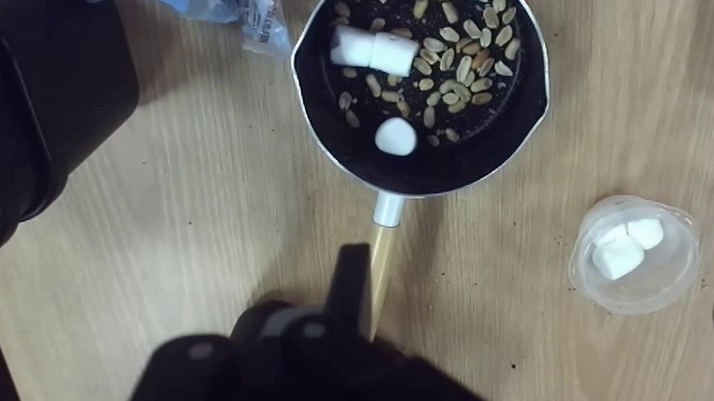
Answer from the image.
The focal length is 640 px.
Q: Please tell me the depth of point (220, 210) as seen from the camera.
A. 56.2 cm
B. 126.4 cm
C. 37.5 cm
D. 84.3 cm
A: A. 56.2 cm
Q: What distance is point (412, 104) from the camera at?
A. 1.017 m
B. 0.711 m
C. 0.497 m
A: C. 0.497 m
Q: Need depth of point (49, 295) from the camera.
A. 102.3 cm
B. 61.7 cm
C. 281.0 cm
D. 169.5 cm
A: B. 61.7 cm
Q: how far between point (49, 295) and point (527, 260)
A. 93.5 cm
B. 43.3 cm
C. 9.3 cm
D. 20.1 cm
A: B. 43.3 cm
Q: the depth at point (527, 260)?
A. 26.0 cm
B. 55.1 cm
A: B. 55.1 cm
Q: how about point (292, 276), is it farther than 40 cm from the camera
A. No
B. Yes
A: B. Yes
